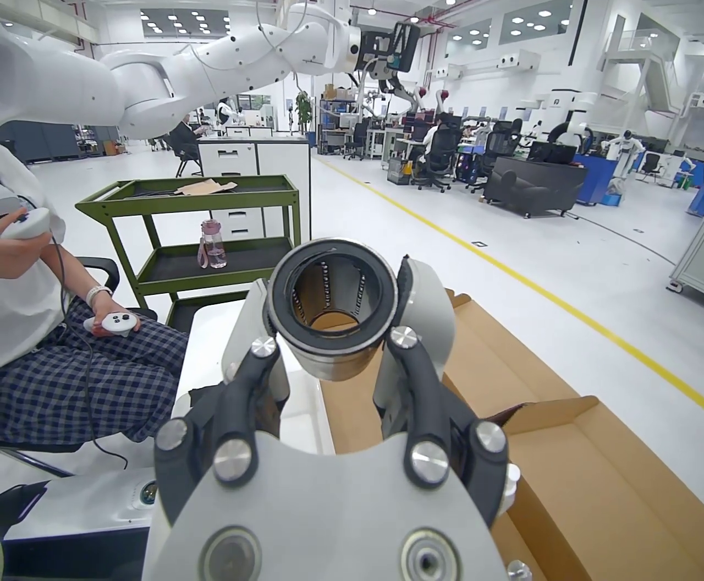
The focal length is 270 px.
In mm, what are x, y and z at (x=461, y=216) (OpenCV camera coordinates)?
(1484, -775, 3151)

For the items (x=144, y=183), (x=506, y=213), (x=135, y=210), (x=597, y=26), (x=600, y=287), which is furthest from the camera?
(x=597, y=26)

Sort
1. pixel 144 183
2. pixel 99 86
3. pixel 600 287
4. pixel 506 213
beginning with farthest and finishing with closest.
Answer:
1. pixel 506 213
2. pixel 600 287
3. pixel 144 183
4. pixel 99 86

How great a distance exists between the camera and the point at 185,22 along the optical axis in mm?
5195

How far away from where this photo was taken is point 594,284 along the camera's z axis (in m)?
1.914

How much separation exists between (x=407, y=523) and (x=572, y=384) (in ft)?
5.207

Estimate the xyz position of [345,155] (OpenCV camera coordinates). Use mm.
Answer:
(120, -2915, 6111)

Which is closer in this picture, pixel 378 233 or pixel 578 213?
pixel 378 233

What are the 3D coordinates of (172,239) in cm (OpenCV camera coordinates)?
(-151.2, -37.2, 237.0)

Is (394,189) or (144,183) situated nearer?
(144,183)

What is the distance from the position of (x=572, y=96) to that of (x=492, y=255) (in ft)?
8.291

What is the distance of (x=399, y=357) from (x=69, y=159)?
7.566 meters

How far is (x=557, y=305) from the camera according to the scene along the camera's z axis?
1.672m

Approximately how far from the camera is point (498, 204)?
3685 millimetres

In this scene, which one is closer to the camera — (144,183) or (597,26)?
(144,183)

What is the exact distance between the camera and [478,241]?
8.245ft

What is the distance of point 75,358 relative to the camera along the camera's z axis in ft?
1.779

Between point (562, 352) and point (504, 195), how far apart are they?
9.020 feet

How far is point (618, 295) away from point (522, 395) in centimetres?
223.6

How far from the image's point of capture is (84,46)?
16.664 ft

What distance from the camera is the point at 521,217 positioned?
326.2 centimetres

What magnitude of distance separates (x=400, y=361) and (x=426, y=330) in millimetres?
21

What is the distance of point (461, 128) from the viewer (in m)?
4.056
